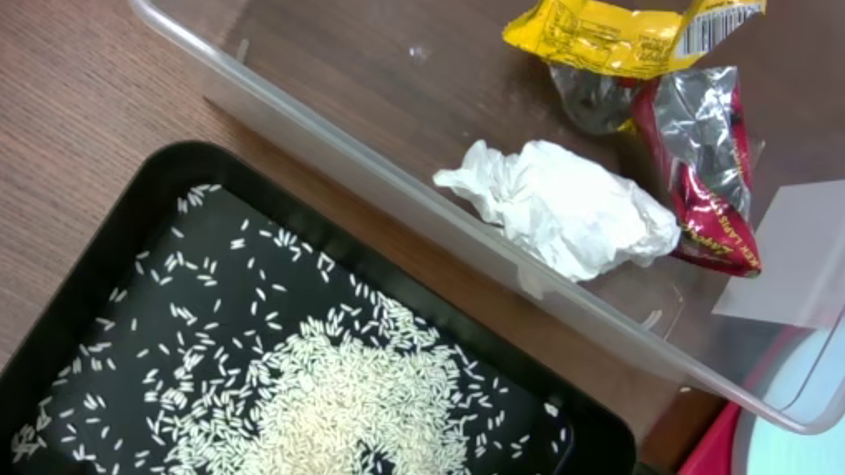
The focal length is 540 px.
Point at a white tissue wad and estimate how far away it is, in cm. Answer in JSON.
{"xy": [573, 213], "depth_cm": 25.4}
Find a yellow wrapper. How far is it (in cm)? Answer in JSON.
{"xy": [595, 37], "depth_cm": 25.2}
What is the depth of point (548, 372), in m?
0.28
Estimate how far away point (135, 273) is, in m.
0.26
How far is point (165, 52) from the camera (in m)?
0.26
